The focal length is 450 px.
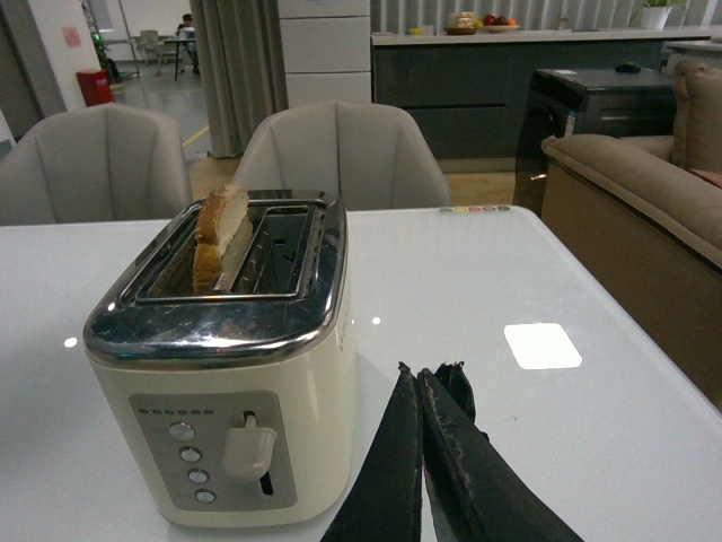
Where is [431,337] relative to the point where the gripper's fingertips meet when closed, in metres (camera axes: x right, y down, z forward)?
(0.075, 0.050, 0.437)

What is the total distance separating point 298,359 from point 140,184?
92.8cm

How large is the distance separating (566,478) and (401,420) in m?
0.368

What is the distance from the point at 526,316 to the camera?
56.6 cm

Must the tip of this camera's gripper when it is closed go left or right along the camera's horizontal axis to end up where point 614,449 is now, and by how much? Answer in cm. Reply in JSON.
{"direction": "right", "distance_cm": 21.7}

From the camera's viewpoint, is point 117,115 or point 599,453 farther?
point 117,115

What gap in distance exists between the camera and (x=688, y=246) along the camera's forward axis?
39.66 inches

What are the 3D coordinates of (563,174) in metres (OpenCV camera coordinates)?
(0.713, -0.361, 1.585)

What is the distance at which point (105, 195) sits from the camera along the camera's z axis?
104.1 centimetres

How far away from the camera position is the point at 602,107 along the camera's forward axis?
5.429 ft

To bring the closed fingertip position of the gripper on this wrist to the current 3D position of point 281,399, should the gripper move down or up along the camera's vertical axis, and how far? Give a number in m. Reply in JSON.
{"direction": "down", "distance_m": 0.046}

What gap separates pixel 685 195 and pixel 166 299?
1.206m

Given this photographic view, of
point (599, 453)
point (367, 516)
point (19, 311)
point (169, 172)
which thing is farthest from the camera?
point (169, 172)

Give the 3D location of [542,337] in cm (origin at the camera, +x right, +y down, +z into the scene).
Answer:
(21.4, 7.2, 53.3)

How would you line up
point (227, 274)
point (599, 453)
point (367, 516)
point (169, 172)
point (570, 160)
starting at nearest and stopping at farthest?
point (367, 516)
point (227, 274)
point (599, 453)
point (169, 172)
point (570, 160)

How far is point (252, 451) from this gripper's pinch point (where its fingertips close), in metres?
0.169

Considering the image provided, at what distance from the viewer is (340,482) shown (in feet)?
1.067

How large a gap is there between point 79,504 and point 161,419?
19.3 centimetres

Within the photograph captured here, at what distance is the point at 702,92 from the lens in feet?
4.676

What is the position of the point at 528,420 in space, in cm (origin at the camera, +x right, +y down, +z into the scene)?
(15.9, 13.8, 42.7)

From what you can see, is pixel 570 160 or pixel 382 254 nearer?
pixel 382 254

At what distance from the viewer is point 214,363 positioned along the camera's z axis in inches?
9.27

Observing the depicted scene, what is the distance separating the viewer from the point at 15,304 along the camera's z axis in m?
0.619

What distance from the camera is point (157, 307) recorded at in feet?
0.861

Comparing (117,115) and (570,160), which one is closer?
(117,115)

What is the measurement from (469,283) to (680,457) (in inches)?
12.39

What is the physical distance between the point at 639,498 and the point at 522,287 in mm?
313
